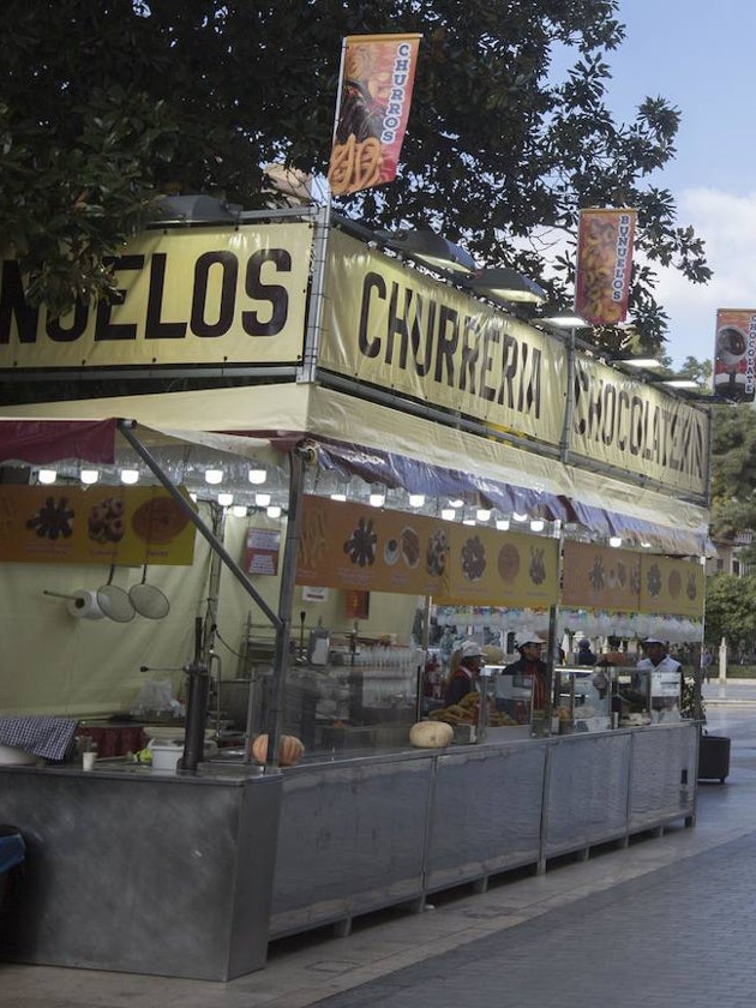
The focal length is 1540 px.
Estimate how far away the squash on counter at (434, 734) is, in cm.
1019.5
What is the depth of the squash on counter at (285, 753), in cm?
860.9
